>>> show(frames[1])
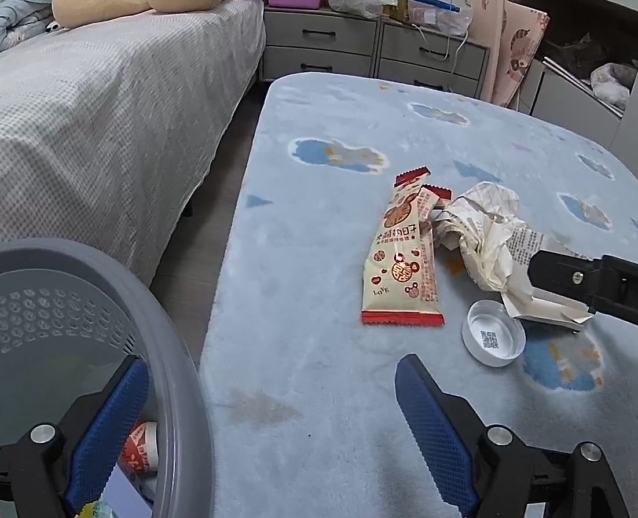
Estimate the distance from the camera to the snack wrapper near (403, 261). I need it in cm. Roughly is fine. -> 20 centimetres
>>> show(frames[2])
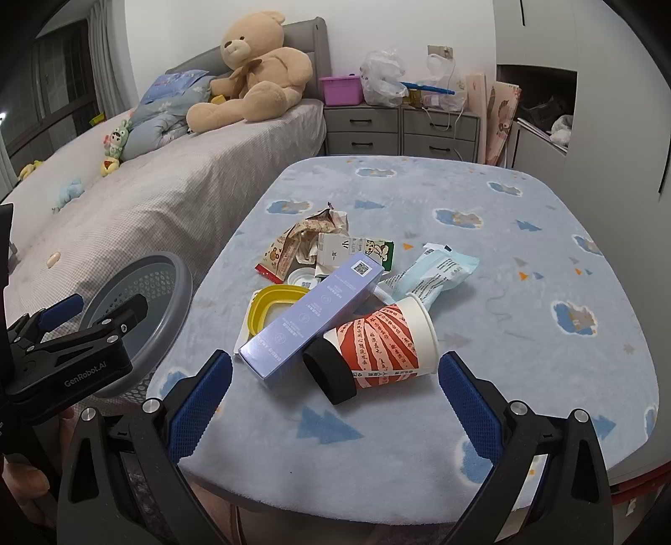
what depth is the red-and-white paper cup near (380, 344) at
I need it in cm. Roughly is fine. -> 18 centimetres
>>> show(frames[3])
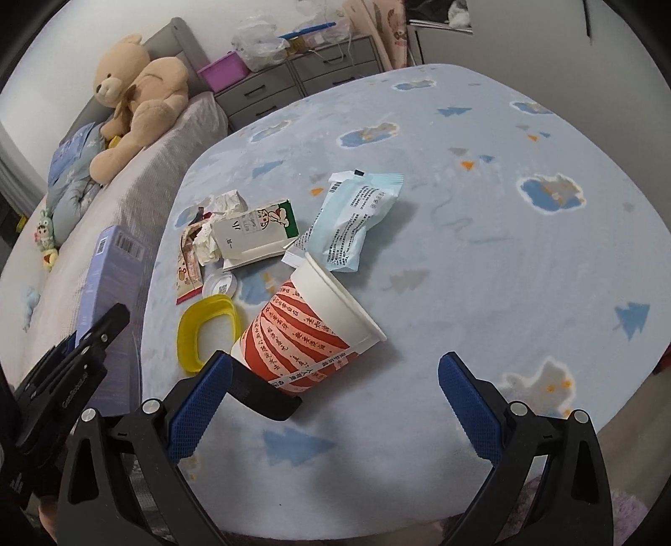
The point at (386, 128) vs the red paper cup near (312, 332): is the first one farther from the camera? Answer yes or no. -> Yes
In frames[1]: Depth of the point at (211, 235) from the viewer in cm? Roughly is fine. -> 83 centimetres
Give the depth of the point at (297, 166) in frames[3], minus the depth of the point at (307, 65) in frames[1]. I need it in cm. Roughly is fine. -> -99 centimetres
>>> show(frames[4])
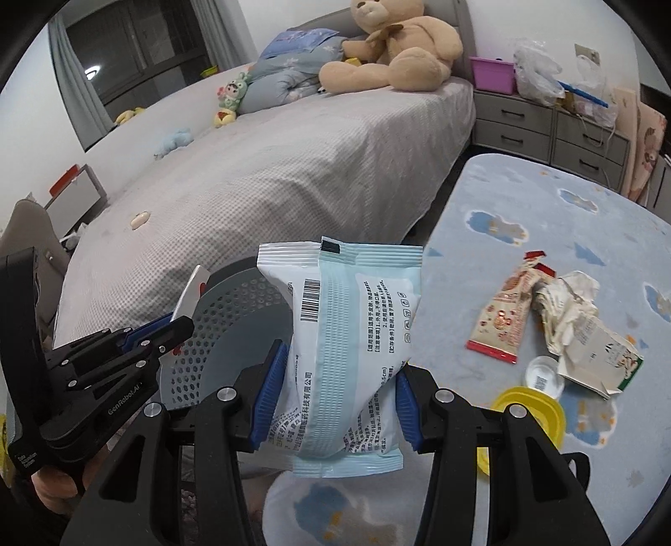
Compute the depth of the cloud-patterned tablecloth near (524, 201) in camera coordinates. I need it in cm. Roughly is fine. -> 30 centimetres
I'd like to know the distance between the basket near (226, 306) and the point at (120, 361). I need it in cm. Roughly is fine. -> 25 centimetres
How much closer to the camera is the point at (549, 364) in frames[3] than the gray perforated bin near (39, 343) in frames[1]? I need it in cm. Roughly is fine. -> 9 centimetres
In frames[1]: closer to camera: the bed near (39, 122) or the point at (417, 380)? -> The point at (417, 380)
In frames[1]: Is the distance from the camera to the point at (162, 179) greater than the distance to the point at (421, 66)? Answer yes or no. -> No
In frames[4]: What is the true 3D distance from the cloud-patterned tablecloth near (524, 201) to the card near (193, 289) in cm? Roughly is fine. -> 44 centimetres
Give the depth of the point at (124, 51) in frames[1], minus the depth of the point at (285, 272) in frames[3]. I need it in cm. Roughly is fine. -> 17 centimetres
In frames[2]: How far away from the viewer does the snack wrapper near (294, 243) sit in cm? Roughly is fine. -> 31 centimetres
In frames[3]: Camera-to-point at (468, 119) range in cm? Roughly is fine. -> 27 centimetres
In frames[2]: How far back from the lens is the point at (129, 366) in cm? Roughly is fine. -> 10 centimetres
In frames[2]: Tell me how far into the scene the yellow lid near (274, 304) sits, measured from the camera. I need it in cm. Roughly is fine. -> 29 centimetres
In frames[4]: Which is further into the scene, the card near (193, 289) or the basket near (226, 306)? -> The basket
